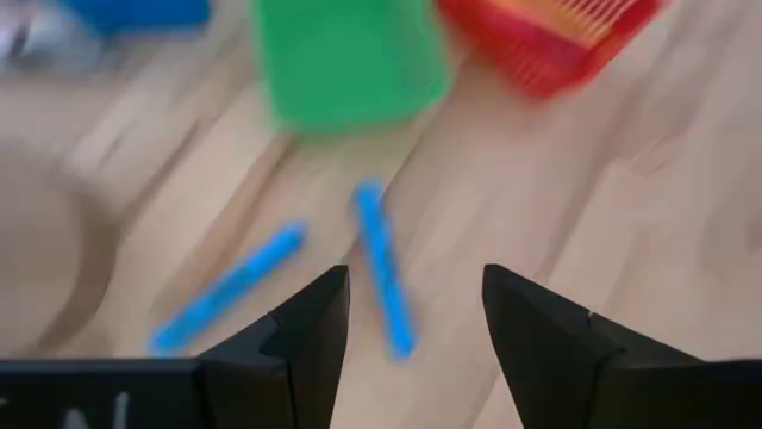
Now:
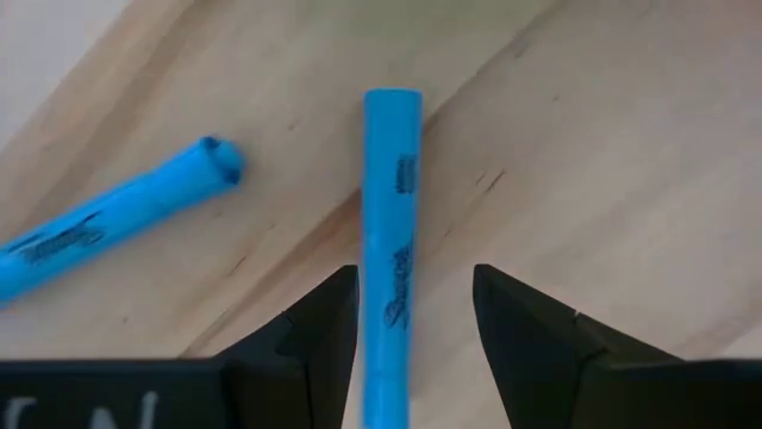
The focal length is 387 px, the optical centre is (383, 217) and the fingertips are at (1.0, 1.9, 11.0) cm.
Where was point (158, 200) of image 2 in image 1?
[269, 258]
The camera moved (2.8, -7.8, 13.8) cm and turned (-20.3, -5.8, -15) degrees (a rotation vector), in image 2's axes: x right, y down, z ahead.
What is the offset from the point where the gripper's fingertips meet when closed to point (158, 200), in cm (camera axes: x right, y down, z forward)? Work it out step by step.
Same point in image 1: (269, 258)
Lens distortion: small
Corrected for the turn = (269, 258) rotated by (20.3, 5.8, 15) degrees = (318, 94)
Shift in x = 318 - 158 = 160 px
Pixels from centre = 318 - 383 = -65 px
Depth = (focal length · move right - pixels from centre · move ahead) / shift = (387 · 2.8 - (-65) · 13.8) / 160 = (1083.6 - (-897)) / 160 = 1980.6 / 160 = 12.4 cm
Right of the camera = (x - centre x) · depth / focal length = (158 - 383) · 12.4 / 387 = -7.2 cm
Down from the camera = (y - centre y) · depth / focal length = (200 - 217) · 12.4 / 387 = -0.5 cm
Offset = (right, down, depth) - fingertips = (-7.2, -0.5, 12.4) - (1.0, 1.9, 11.0) = (-8.2, -2.4, 1.4) cm
Between the fingers? no
